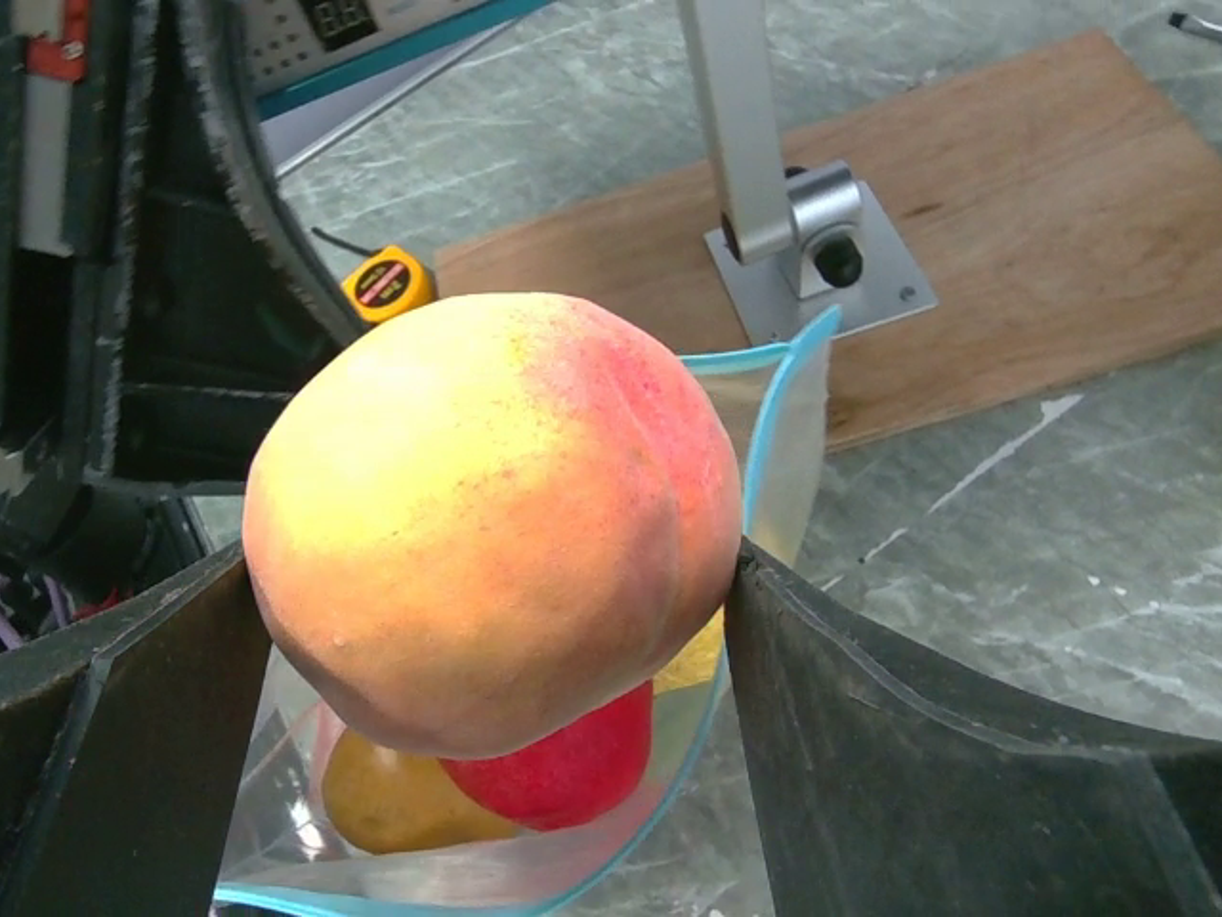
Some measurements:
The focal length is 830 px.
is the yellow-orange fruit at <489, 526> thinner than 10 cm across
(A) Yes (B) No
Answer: (A)
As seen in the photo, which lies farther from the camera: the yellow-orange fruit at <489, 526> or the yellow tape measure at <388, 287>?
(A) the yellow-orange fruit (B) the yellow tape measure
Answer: (B)
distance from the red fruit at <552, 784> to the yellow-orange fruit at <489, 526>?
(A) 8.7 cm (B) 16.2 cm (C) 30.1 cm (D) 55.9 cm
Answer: (B)
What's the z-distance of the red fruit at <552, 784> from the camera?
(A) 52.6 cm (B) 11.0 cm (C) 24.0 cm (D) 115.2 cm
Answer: (C)
